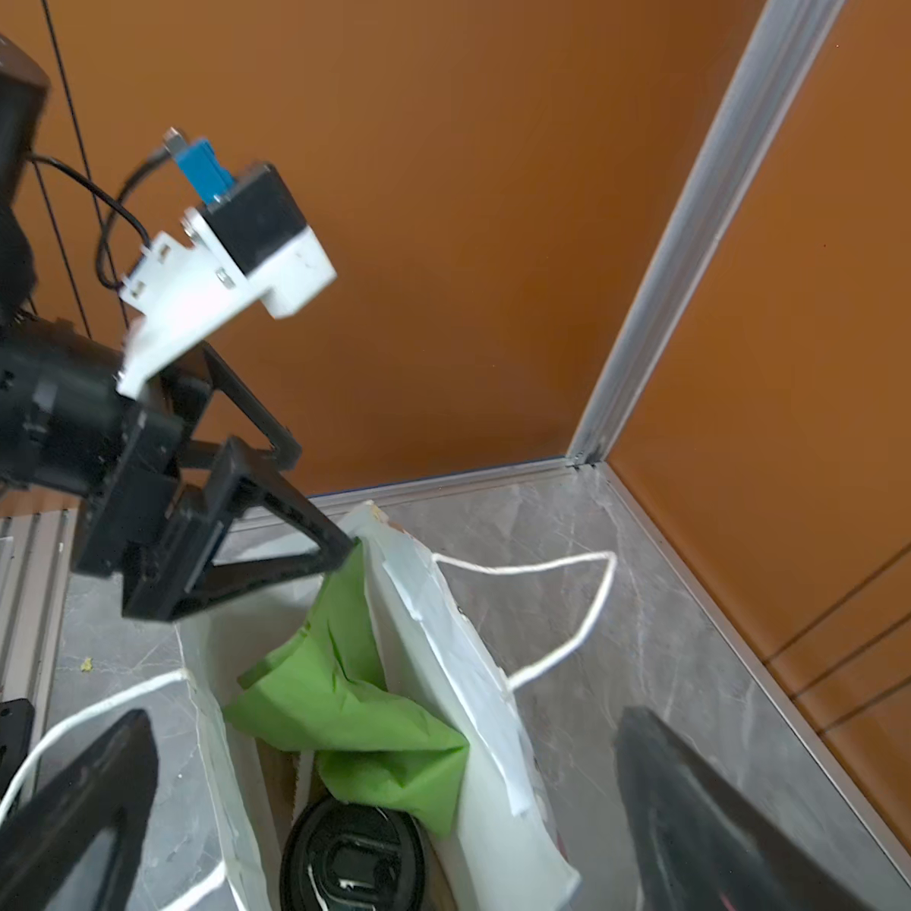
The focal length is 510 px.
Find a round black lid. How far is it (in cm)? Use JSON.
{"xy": [351, 856], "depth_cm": 30.2}
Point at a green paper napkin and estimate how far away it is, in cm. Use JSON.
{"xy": [351, 710], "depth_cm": 28.4}
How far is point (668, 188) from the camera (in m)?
0.572
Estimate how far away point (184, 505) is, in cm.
18.2
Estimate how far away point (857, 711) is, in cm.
51.3
